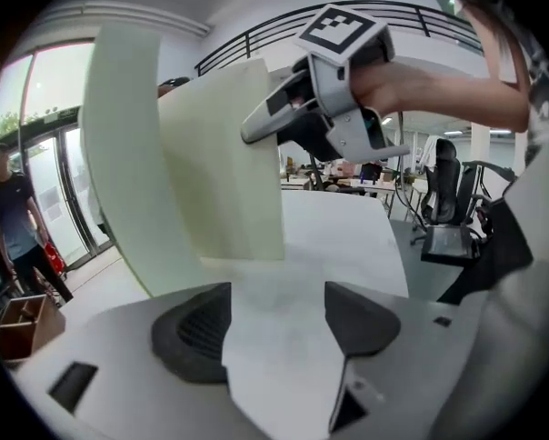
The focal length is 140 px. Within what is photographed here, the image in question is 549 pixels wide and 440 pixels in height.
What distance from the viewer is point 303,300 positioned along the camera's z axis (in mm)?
175

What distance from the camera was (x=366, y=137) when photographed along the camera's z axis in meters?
0.10

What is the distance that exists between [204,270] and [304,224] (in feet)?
0.87

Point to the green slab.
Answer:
(123, 168)

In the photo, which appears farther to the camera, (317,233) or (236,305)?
(317,233)

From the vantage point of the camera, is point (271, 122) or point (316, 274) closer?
point (271, 122)

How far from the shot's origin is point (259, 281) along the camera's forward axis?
0.21 m

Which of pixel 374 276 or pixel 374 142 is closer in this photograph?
pixel 374 142

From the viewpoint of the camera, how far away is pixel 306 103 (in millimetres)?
105

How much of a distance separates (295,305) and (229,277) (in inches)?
4.86

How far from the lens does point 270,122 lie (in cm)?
12.7

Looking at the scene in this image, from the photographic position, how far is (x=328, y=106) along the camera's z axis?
0.10 m

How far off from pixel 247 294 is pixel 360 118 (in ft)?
0.84

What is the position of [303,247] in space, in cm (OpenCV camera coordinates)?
(6.0, 5.8, 28.0)

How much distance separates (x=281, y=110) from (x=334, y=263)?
0.24m

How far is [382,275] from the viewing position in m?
0.19

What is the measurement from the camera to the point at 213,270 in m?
0.24

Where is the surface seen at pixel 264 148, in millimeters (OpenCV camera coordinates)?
(-13, -96, 171)
